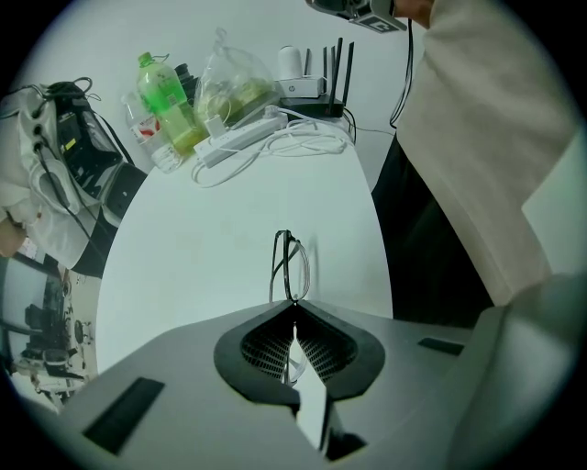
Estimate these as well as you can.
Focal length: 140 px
Q1. Please report the distance between the lens and the spot at (227,168).
A1. 26.2 centimetres

Q2. Please report the distance between the lens and the table at pixel (212,248).
A2. 18.6 centimetres

Q3. Please report the distance between the lens and the spot at (187,128).
A3. 26.0 centimetres

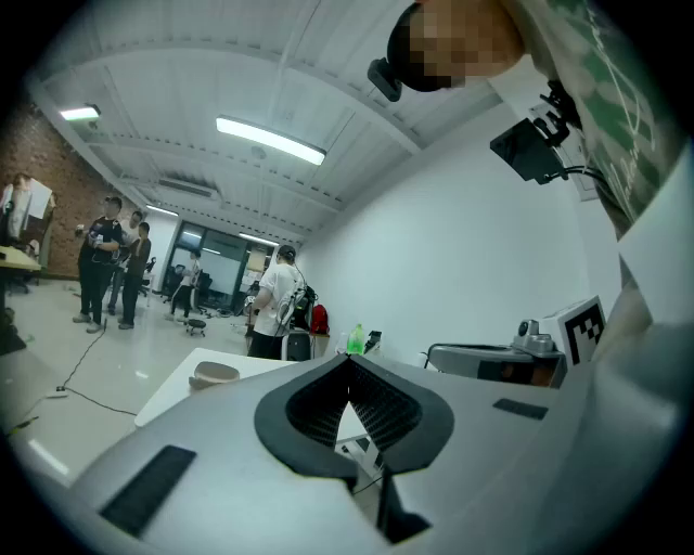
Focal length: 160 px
Q4. Please report the distance between the lens and the spot at (406,411).
A4. 5.6 centimetres

Q5. Please report the distance between the lens and the case at pixel (214,375).
A5. 45.8 centimetres

Q6. Please report the distance between the lens and the spot at (455,168).
A6. 98.5 centimetres

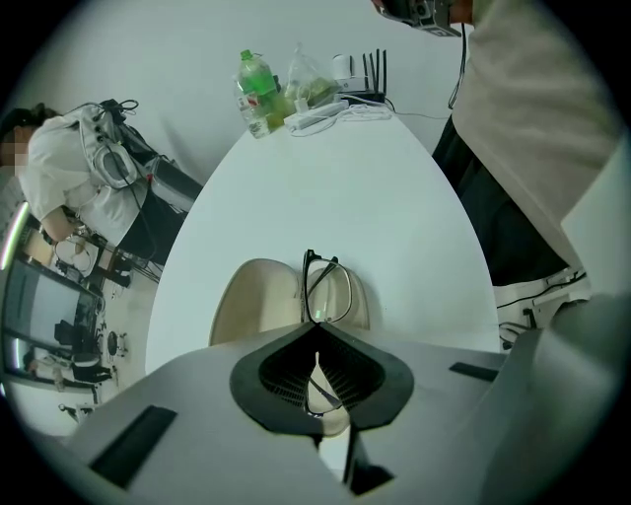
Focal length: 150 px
Q7. Please report the distance between the lens and the spot at (298,227).
A7. 22.8 centimetres

Q8. Please report the distance between the lens and the spot at (242,293).
A8. 14.8 centimetres

Q9. Please report the distance between the lens and the spot at (448,322).
A9. 13.3 centimetres

